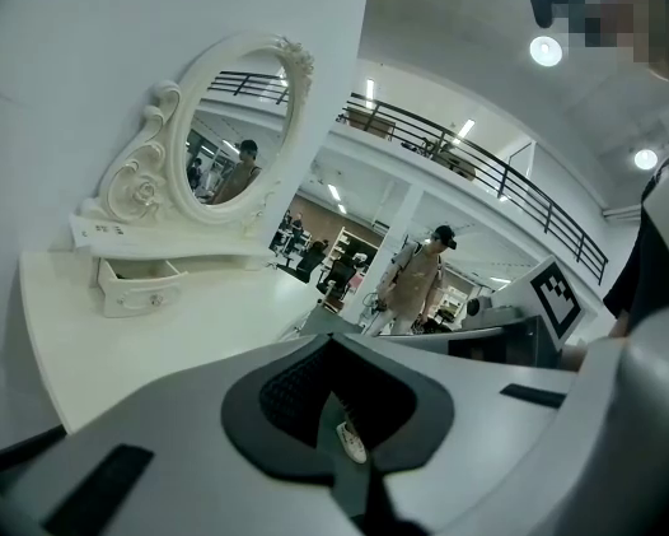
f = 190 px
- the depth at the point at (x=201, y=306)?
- 0.40 m
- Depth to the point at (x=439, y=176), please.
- 2.52 m
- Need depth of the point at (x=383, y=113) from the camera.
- 2.71 m
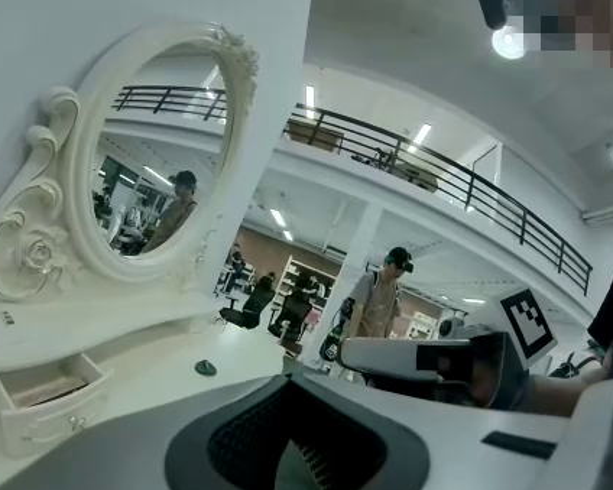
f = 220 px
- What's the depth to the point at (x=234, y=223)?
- 0.99 m
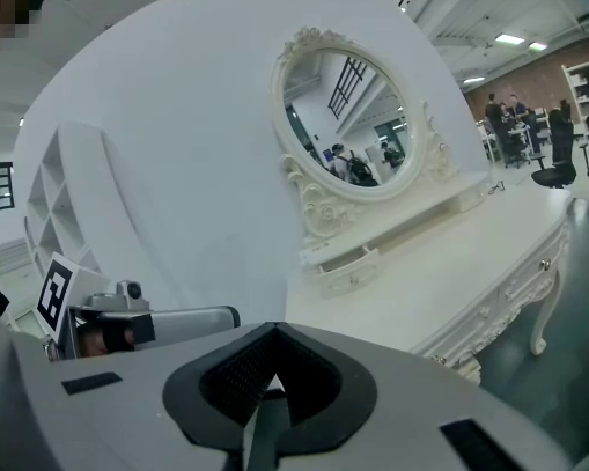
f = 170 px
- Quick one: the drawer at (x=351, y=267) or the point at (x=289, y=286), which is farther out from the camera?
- the point at (x=289, y=286)
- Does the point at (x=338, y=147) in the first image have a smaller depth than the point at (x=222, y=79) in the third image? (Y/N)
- N
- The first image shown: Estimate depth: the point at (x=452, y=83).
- 2.36 m
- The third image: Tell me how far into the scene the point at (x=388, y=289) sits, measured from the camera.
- 0.38 m
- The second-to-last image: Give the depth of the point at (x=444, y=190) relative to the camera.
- 3.36 m
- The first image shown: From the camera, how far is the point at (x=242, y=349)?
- 0.36 m
